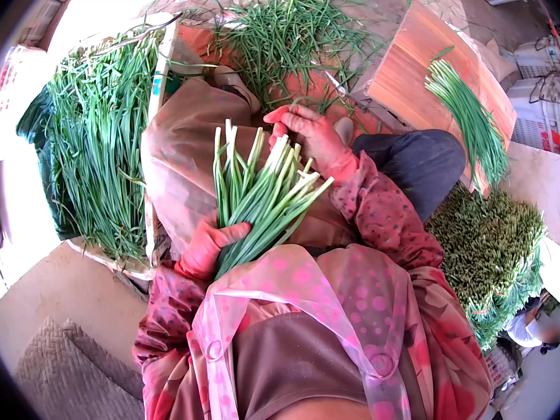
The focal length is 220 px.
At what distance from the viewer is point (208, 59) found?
0.596 meters

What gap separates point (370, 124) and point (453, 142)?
43.3cm

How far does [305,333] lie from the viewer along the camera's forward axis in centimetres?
17.9

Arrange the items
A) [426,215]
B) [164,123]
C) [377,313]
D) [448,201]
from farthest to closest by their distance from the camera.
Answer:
[448,201], [426,215], [164,123], [377,313]

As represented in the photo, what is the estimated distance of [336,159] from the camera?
29.5 centimetres

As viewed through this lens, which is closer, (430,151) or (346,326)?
(346,326)

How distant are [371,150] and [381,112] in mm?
281

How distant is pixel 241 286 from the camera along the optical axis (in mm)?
186

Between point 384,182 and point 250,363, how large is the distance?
315 mm

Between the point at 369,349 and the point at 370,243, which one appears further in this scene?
the point at 370,243

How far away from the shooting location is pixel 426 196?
1.117ft

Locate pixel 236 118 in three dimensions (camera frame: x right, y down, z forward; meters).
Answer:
(-0.114, -0.235, 0.510)

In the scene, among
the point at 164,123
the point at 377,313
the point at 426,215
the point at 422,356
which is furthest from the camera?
the point at 426,215

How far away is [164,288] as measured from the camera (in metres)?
0.291

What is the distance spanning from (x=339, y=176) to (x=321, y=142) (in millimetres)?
59

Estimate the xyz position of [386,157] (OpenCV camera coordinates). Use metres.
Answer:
(0.236, -0.117, 0.426)

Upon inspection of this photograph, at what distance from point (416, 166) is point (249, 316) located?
379mm

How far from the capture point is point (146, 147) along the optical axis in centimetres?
31.1

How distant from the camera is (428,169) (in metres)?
0.330

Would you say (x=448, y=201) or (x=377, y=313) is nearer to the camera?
(x=377, y=313)

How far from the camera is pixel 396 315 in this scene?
0.554ft

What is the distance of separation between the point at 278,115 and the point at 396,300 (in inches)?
10.93

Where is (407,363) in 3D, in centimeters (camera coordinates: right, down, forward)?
(10.7, 13.4, 12.5)
